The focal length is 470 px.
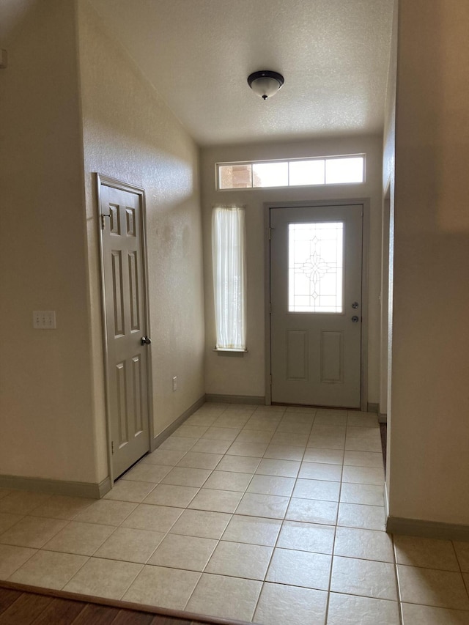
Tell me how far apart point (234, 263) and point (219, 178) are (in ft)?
2.96

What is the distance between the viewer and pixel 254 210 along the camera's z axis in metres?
4.75

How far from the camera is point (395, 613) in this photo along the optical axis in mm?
1948

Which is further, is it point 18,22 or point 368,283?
point 368,283

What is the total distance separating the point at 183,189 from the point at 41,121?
172 cm

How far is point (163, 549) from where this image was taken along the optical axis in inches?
95.0

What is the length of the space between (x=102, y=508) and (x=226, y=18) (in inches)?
120

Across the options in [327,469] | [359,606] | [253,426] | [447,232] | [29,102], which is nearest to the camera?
[359,606]

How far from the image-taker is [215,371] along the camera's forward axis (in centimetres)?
500

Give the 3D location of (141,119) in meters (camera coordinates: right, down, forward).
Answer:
(-0.70, -1.43, 3.48)

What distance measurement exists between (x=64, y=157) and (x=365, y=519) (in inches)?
108

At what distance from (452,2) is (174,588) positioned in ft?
9.94

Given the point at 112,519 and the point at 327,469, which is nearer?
the point at 112,519

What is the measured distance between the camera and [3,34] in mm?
2703

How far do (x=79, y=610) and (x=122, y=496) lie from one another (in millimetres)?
994

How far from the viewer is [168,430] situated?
401 cm

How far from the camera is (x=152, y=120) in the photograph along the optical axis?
3.67m

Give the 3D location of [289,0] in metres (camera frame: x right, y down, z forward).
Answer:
(0.31, -1.76, 2.64)

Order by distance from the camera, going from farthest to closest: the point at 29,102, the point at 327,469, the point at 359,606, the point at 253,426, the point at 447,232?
the point at 253,426, the point at 327,469, the point at 29,102, the point at 447,232, the point at 359,606

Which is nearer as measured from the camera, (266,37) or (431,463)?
(431,463)

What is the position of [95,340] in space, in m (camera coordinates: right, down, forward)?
(-0.86, 0.17, 2.90)

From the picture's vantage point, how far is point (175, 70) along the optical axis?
345cm

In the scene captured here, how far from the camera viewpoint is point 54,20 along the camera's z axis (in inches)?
106
